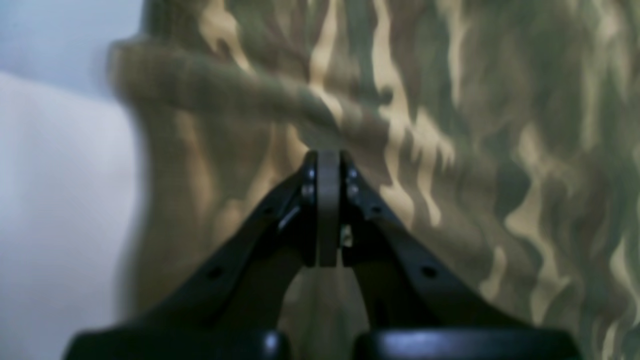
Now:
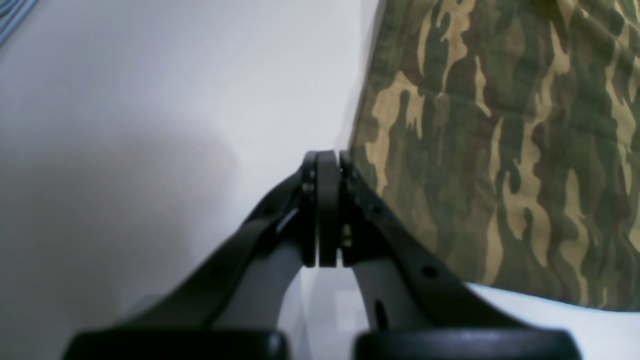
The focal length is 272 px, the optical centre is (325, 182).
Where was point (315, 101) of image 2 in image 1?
out of view
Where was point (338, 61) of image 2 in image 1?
out of view
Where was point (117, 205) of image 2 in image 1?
out of view
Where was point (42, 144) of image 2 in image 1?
out of view
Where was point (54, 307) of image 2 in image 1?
out of view
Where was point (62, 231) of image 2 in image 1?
out of view
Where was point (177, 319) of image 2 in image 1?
on the gripper
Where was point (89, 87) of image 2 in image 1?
out of view
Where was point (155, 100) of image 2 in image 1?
out of view
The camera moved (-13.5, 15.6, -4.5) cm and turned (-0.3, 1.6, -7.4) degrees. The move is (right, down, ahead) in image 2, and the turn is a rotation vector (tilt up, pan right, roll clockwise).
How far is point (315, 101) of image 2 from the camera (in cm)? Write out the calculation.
Match in image 1: out of view, so can't triangulate
Estimated depth ≈ 16.3 cm
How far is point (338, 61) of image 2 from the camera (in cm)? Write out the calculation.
Match in image 1: out of view, so can't triangulate
Estimated depth ≈ 16.6 cm
